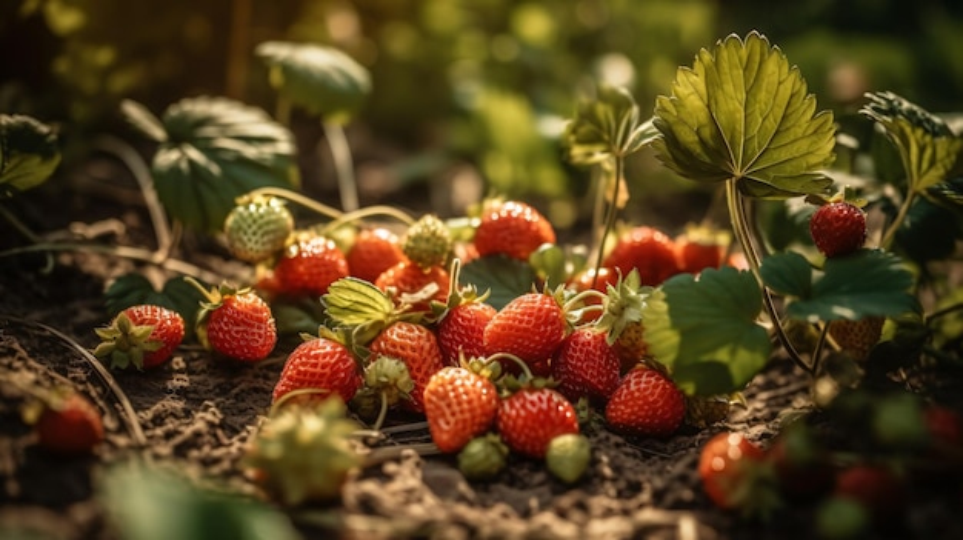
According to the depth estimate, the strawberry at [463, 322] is 489 millimeters from the camera.
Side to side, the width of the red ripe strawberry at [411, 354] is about 25 millimeters.
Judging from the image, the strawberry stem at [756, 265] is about 80 millimeters long.
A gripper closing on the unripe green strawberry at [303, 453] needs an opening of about 32 millimeters.
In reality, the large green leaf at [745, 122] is 64 millimeters wide.
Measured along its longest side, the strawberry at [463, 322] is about 38 millimeters.
